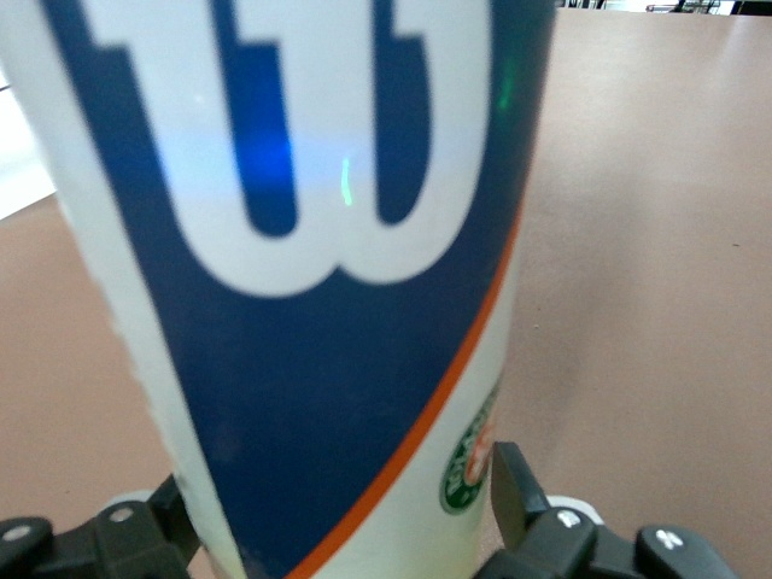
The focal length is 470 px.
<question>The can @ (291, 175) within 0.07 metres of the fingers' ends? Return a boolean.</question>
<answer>false</answer>
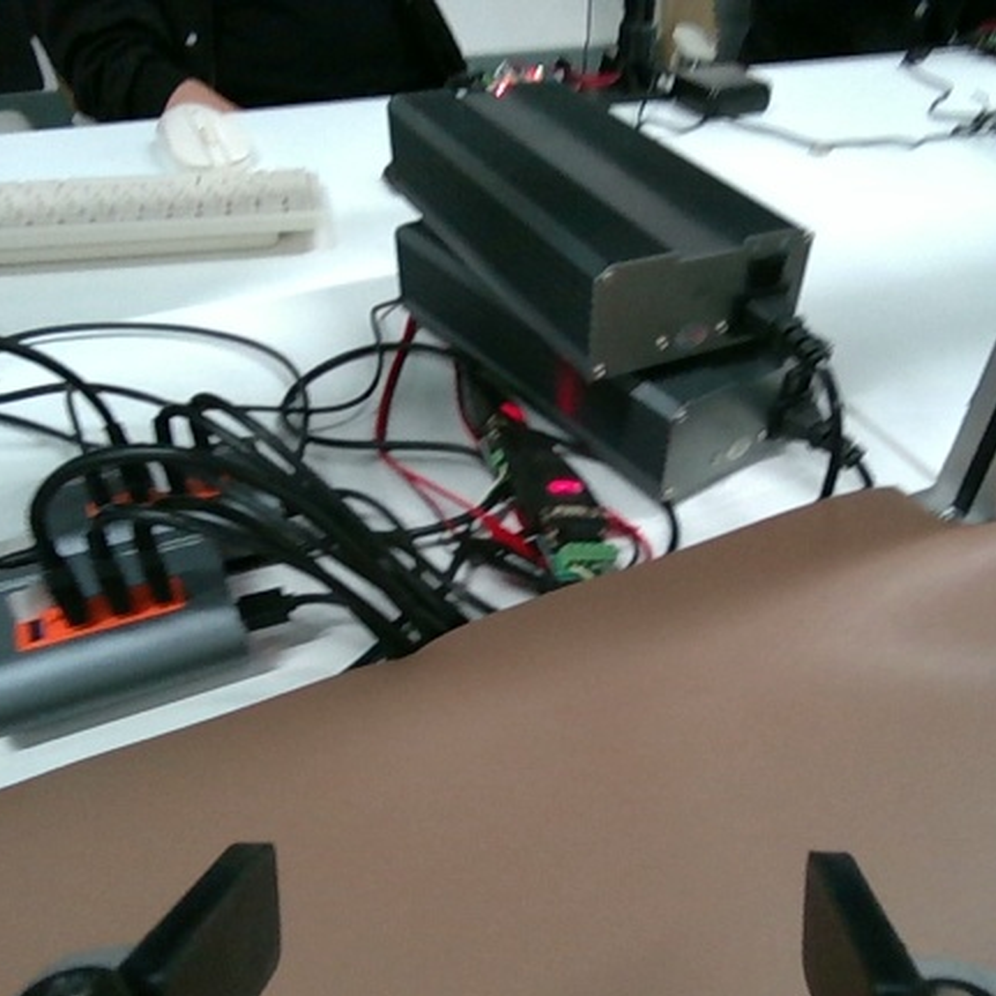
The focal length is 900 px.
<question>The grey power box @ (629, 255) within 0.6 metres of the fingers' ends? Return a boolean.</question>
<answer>true</answer>
